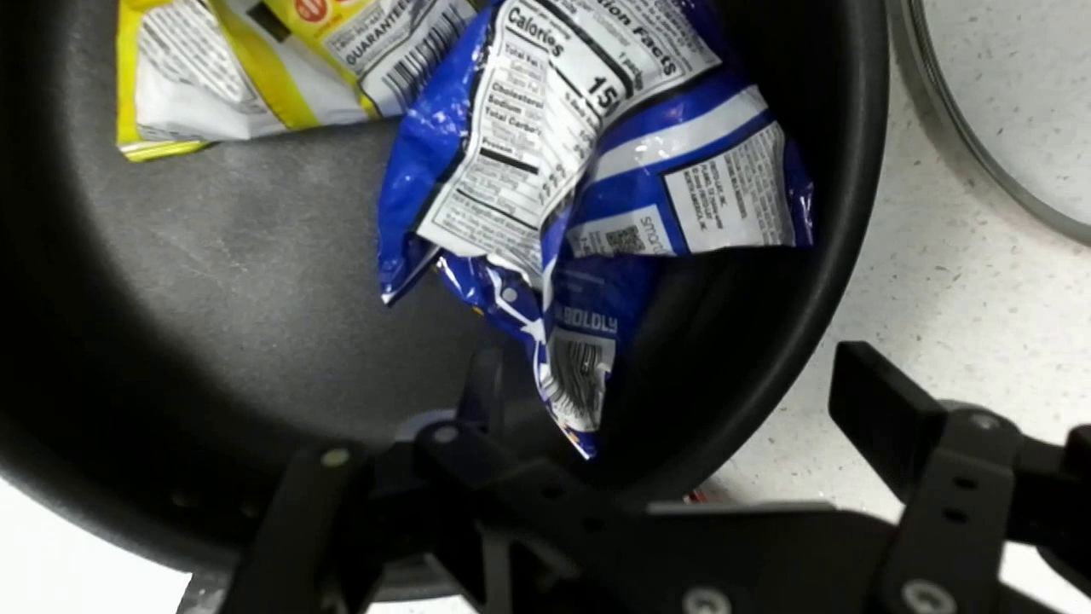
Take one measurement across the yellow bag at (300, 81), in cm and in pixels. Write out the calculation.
True size ≈ 8.6 cm
Edge pixels: (117, 81), (424, 81)
Size in the image = 424 − 117 = 307 px
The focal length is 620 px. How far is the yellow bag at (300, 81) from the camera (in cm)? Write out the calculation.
Distance from the camera = focal length × true size ÷ size in the image = 620 × 8.6 ÷ 307 = 17.4 cm
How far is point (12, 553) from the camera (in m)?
0.236
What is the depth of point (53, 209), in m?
0.202
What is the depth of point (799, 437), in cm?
26.5
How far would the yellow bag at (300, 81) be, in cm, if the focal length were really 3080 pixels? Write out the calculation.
Distance from the camera = focal length × true size ÷ size in the image = 3080 × 8.6 ÷ 307 = 86.3 cm
